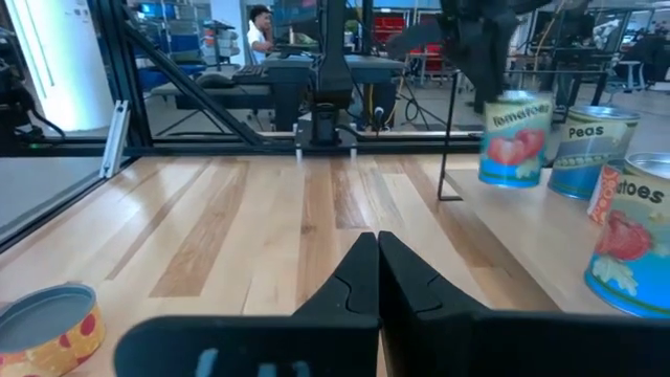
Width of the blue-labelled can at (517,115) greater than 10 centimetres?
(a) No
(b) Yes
(a) No
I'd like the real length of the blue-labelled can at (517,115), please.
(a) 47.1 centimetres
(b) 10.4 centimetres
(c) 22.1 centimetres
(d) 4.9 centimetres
(b) 10.4 centimetres
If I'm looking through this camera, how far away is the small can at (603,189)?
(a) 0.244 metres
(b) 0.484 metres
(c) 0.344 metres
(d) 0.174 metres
(c) 0.344 metres
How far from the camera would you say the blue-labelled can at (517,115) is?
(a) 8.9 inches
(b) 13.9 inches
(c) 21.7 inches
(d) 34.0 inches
(b) 13.9 inches
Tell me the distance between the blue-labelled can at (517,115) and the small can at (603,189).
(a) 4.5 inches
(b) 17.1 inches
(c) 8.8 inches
(a) 4.5 inches
